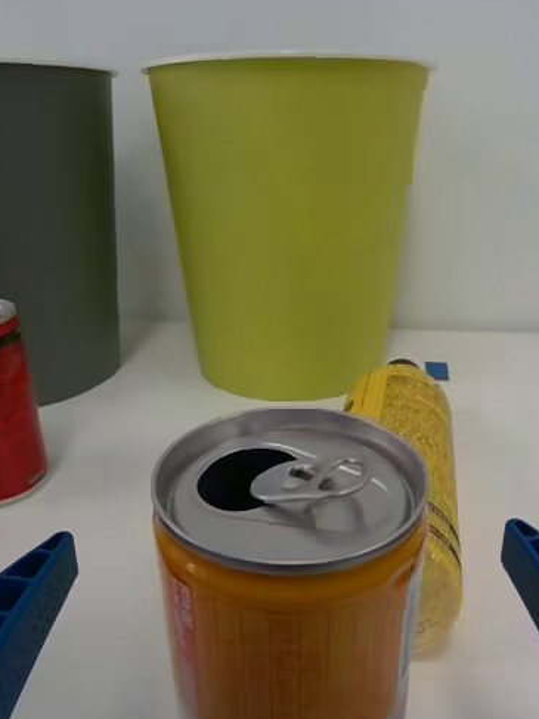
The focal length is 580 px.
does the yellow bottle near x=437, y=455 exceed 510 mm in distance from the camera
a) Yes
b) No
b)
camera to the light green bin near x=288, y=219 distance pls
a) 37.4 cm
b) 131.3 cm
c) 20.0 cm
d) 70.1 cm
a)
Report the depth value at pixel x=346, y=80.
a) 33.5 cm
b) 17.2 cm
a)
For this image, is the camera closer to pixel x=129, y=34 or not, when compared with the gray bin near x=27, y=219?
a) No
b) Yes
a)
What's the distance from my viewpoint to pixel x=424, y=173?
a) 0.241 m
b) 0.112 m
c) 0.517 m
c)
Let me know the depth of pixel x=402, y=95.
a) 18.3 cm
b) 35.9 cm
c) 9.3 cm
b)
